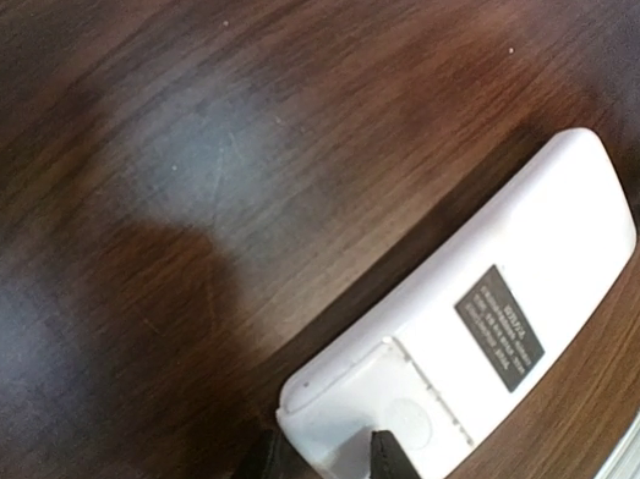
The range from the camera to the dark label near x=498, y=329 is 104 mm.
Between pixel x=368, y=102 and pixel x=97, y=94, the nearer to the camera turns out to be pixel x=97, y=94.
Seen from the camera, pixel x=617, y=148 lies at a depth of 151 mm.
